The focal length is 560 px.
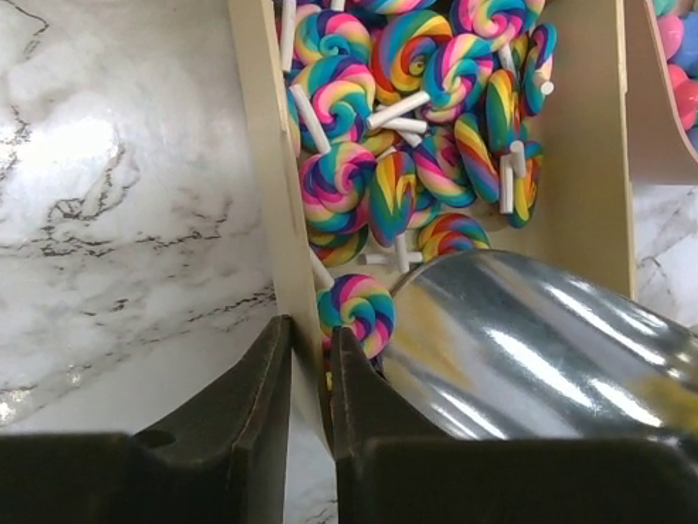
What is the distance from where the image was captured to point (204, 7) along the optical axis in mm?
155

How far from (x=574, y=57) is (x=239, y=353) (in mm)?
132

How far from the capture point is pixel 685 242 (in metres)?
0.232

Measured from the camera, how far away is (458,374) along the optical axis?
0.484ft

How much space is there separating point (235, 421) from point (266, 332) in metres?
0.051

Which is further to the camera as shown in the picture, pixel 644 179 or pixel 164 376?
pixel 644 179

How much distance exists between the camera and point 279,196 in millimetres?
136

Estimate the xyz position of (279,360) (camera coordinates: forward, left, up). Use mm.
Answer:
(113, 14, -20)

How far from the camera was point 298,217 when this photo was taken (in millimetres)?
127

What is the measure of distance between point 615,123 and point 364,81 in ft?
0.235

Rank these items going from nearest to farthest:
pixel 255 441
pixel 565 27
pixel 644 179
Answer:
pixel 255 441 → pixel 565 27 → pixel 644 179

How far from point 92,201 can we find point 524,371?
125 mm

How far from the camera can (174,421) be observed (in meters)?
0.081

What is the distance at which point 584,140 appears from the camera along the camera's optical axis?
166 mm

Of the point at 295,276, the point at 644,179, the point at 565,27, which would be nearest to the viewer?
the point at 295,276

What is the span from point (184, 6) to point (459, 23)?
0.076 metres

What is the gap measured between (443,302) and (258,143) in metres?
0.067

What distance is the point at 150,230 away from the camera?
0.156 meters

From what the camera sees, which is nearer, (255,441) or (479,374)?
(255,441)

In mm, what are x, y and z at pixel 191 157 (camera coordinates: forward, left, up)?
(158, 45, 30)

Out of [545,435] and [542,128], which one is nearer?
[545,435]

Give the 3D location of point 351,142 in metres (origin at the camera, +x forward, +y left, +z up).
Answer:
(0.148, -0.001, 0.032)

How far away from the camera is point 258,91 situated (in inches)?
5.45
